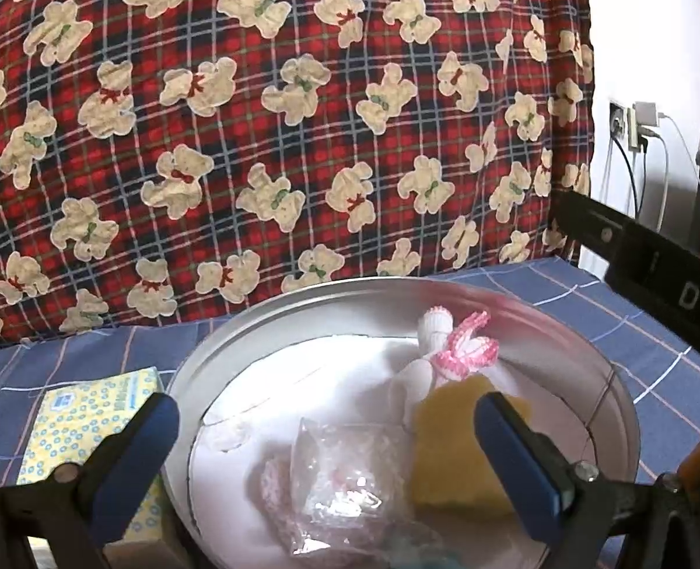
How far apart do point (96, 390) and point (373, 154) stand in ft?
1.146

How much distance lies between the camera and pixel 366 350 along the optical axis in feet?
1.008

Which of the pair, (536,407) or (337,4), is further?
(337,4)

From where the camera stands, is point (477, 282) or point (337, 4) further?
point (477, 282)

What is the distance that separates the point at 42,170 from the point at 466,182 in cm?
48.4

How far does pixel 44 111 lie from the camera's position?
210 mm

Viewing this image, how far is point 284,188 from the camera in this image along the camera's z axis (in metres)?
0.362

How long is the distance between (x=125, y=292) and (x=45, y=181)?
15.0 centimetres

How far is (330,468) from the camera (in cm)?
13.7

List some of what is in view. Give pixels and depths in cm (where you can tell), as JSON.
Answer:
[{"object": "red plaid bear-print quilt", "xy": [219, 100], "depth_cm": 29.0}, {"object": "yellow patterned tissue pack", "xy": [85, 421], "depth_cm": 15.1}, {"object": "round metal tin", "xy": [622, 409], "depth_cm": 15.2}, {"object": "yellow sponge", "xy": [452, 444], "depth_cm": 14.5}, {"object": "clear plastic bag", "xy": [336, 485]}]

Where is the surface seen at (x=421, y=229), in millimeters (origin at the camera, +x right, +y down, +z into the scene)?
(90, -70, 441)

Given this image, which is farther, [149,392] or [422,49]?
[422,49]

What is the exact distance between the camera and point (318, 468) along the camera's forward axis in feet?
0.447

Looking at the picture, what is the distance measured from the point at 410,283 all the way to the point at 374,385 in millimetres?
91

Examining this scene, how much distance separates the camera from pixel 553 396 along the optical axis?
23.8 cm

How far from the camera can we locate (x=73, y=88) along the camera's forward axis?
216 mm

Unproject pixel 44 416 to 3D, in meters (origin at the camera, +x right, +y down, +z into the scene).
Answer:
(-0.188, 0.081, 0.149)

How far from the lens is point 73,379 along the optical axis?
257 millimetres
